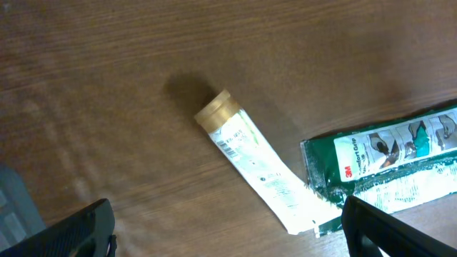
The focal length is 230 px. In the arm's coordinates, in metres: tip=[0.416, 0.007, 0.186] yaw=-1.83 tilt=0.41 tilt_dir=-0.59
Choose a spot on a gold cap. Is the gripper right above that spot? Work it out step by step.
Gold cap: at (221, 109)
Spot straight below the gripper: (206, 144)
Error right in the picture ≈ 0.013 m
Error up in the picture ≈ 0.043 m
Picture right, in the arm's axes = (cos(yaw), sin(yaw)) = (cos(-1.83), sin(-1.83)) = (-0.256, -0.967)
Picture up, in the arm's axes = (-sin(yaw), cos(yaw)) = (0.967, -0.256)
Move = error right × picture right + error up × picture up = 0.013 × (-0.256, -0.967) + 0.043 × (0.967, -0.256) = (0.038, -0.024) m
Goal = tip + move = (0.416, 0.007) + (0.038, -0.024) = (0.454, -0.017) m
Length of the move = √(0.038² + (-0.024)²) = 0.045 m
Lined up (within 0.02 m)? 0.045 ≥ 0.02, so no
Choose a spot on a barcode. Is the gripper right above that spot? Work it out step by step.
Barcode: at (229, 150)
Spot straight below the gripper: (206, 144)
Error right in the picture ≈ 0.023 m
Error up in the picture ≈ -0.002 m
Picture right, in the arm's axes = (cos(yaw), sin(yaw)) = (cos(-1.83), sin(-1.83)) = (-0.256, -0.967)
Picture up, in the arm's axes = (-sin(yaw), cos(yaw)) = (0.967, -0.256)
Move = error right × picture right + error up × picture up = 0.023 × (-0.256, -0.967) + (-0.002) × (0.967, -0.256) = (-0.008, -0.022) m
Goal = tip + move = (0.416, 0.007) + (-0.008, -0.022) = (0.408, -0.015) m
Length of the move = √((-0.008)² + (-0.022)²) = 0.023 m
Lined up (within 0.02 m)? 0.023 ≥ 0.02, so no
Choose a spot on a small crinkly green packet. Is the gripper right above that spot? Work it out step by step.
Small crinkly green packet: at (386, 163)
Spot straight below the gripper: (206, 144)
Error right in the picture ≈ 0.247 m
Error up in the picture ≈ -0.027 m
Picture right, in the arm's axes = (cos(yaw), sin(yaw)) = (cos(-1.83), sin(-1.83)) = (-0.256, -0.967)
Picture up, in the arm's axes = (-sin(yaw), cos(yaw)) = (0.967, -0.256)
Move = error right × picture right + error up × picture up = 0.247 × (-0.256, -0.967) + (-0.027) × (0.967, -0.256) = (-0.089, -0.232) m
Goal = tip + move = (0.416, 0.007) + (-0.089, -0.232) = (0.327, -0.225) m
Length of the move = √((-0.089)² + (-0.232)²) = 0.248 m
Lined up (within 0.02 m)? 0.248 ≥ 0.02, so no
